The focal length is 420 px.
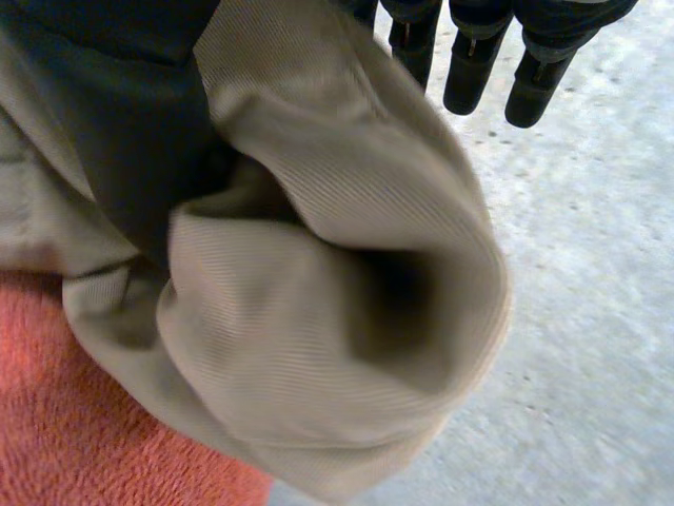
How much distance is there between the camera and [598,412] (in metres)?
0.54

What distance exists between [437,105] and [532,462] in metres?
0.49

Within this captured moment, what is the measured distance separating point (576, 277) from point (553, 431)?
0.681 ft

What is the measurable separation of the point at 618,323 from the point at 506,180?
235mm

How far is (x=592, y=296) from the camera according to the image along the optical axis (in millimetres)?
530

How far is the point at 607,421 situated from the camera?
1.775ft

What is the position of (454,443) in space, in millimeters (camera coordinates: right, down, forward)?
(163, 261, 556)

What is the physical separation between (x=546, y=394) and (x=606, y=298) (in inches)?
5.78

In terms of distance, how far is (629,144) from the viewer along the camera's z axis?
51.3cm

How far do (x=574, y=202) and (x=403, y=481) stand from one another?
1.421 ft

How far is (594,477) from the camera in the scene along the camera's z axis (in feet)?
1.80

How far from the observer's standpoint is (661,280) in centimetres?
52.3

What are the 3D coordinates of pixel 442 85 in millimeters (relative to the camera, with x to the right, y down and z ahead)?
(137, -205, 519)

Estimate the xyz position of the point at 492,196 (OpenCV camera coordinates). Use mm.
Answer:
(203, -68, 528)

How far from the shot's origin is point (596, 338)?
1.751 feet

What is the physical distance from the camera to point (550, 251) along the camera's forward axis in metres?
0.53

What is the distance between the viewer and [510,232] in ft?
1.74

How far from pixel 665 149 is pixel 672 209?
0.08 m
